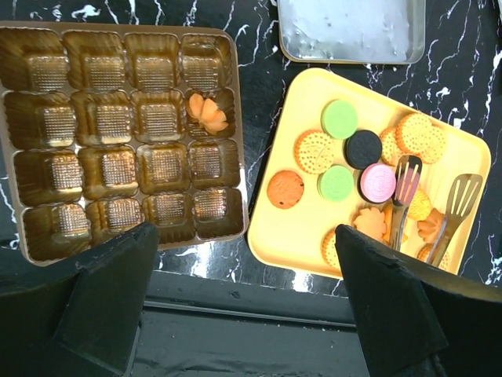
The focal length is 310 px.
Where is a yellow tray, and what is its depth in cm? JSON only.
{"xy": [285, 237], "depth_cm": 34.9}
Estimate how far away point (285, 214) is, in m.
0.346
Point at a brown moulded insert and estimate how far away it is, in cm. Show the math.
Location: (48, 176)
Endpoints: (17, 180), (81, 172)
Apparent size = √((81 - 17)² + (180 - 172)²) = 64 px
True size ≈ 5.6 cm
Distance from the camera = focal length × true size / apparent size = 310 × 5.6 / 64 = 27.1 cm
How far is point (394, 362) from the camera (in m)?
0.091
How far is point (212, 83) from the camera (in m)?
0.280
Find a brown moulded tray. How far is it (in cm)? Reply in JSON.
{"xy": [107, 155], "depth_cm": 28.3}
